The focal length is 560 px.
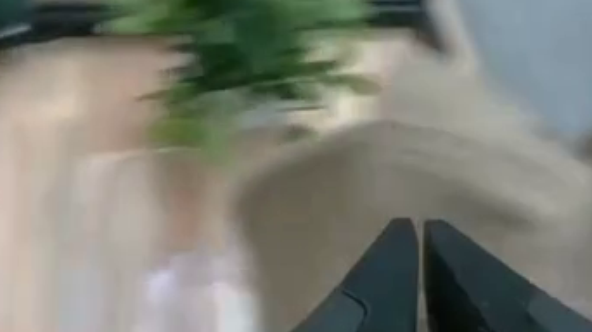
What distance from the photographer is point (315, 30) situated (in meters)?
0.32

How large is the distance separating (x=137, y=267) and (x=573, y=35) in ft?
6.00

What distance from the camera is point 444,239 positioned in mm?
92

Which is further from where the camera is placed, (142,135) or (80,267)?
(142,135)

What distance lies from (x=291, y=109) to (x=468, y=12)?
1602 millimetres

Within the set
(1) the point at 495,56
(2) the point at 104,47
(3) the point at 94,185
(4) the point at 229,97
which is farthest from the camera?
(1) the point at 495,56

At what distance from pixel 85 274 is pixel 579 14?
76.46 inches

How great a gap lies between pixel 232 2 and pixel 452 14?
24.8 centimetres

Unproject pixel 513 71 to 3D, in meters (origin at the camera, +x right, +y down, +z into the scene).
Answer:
(0.673, -0.291, 1.661)

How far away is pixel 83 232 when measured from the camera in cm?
36.6

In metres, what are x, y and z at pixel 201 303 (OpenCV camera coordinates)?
(-0.055, 0.082, 0.351)

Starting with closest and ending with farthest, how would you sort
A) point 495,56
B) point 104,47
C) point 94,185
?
point 94,185
point 104,47
point 495,56

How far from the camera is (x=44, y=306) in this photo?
342 millimetres

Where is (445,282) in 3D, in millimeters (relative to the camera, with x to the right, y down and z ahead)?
(22, 17, 82)

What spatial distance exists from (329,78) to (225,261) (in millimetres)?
133

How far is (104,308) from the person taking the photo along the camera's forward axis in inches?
13.55

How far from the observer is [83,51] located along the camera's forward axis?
43.3cm

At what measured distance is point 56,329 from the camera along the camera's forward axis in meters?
0.34

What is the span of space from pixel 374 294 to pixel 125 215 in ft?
1.06

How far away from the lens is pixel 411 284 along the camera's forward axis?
0.08 meters

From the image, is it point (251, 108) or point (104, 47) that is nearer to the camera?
point (251, 108)

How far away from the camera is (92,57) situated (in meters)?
0.43
